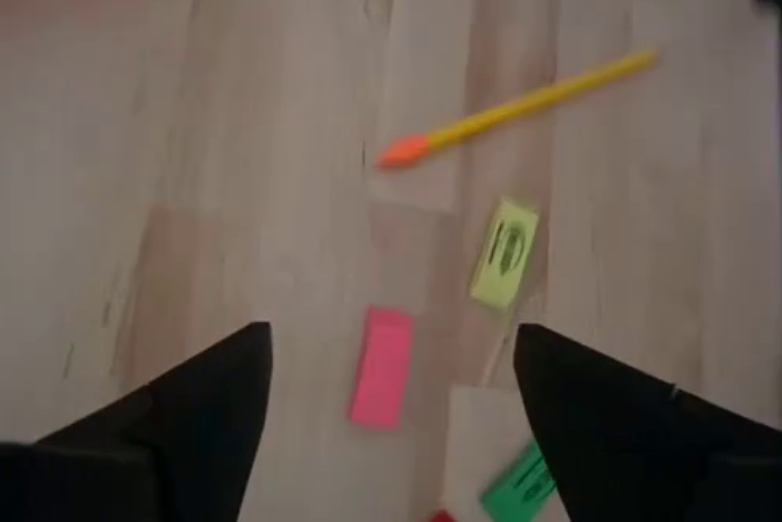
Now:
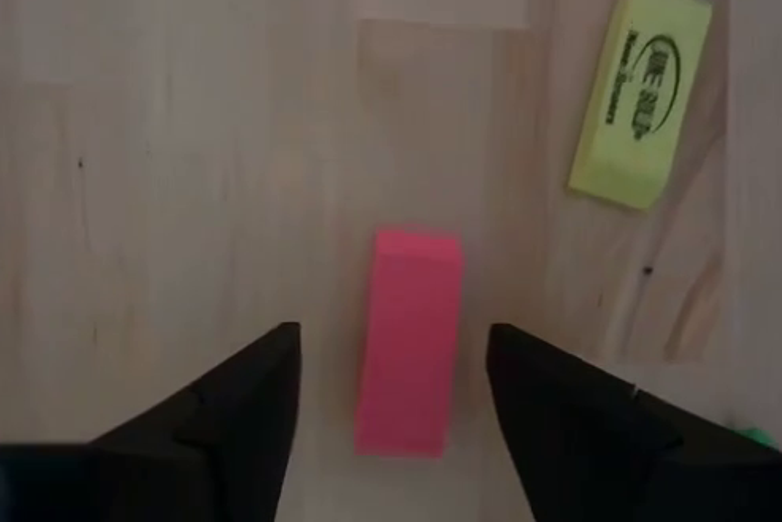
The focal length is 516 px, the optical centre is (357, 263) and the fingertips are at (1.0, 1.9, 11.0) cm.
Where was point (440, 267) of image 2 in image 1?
[403, 330]
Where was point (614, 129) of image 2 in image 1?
[491, 267]
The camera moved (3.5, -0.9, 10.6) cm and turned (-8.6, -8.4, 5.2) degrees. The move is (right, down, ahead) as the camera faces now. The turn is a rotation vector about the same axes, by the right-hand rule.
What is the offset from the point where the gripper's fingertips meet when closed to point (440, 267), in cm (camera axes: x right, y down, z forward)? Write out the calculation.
In image 1: (403, 330)
Lens distortion: small
Corrected for the turn = (403, 330) rotated by (8.6, 8.4, -5.2) degrees = (483, 245)
Parallax in x = 483 - 440 = 43 px
Pixels from centre = 483 - 357 = 126 px
Depth = (focal length * move right - pixels from centre * move ahead) / parallax = (516 * 3.5 - 126 * 10.6) / 43 = (1806 - 1335.6) / 43 = 470.4 / 43 = 10.9 cm
Right of the camera = (x - centre x) * depth / focal length = (440 - 357) * 10.9 / 516 = 1.8 cm
Down from the camera = (y - centre y) * depth / focal length = (267 - 263) * 10.9 / 516 = 0.1 cm
Offset = (right, down, depth) - fingertips = (1.8, 0.1, 10.9) - (1.0, 1.9, 11.0) = (0.8, -1.8, -0.1) cm
Would closing now pinch that exact spot? maybe
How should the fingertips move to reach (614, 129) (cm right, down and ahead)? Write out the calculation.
In image 1: (491, 267)
Lens distortion: small
Corrected for the turn = (491, 267) rotated by (8.6, 8.4, -5.2) degrees = (574, 171)
Parallax in y = 171 - 129 = 42 px
Pixels from centre = 171 - 263 = -92 px
Depth = (focal length * move down - pixels from centre * move ahead) / parallax = (516 * (-0.9) - (-92) * 10.6) / 42 = (-464.4 - (-975.2)) / 42 = 510.8 / 42 = 12.2 cm
Right of the camera = (x - centre x) * depth / focal length = (614 - 357) * 12.2 / 516 = 6.1 cm
Down from the camera = (y - centre y) * depth / focal length = (129 - 263) * 12.2 / 516 = -3.2 cm
Offset = (right, down, depth) - fingertips = (6.1, -3.2, 12.2) - (1.0, 1.9, 11.0) = (5.1, -5.1, 1.2) cm
Would closing now pinch that exact spot? no
